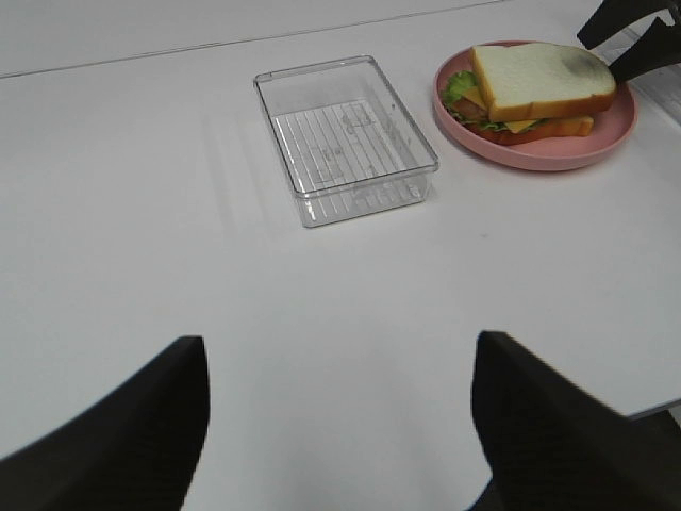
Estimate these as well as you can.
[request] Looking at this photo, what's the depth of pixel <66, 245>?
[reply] 46.6 cm.
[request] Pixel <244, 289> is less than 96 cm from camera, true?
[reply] Yes.
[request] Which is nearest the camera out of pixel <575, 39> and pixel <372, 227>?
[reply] Pixel <372, 227>.
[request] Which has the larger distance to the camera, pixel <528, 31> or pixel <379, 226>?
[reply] Pixel <528, 31>.
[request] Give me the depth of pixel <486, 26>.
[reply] 71.6 cm.
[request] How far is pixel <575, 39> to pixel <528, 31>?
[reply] 6.0 cm.
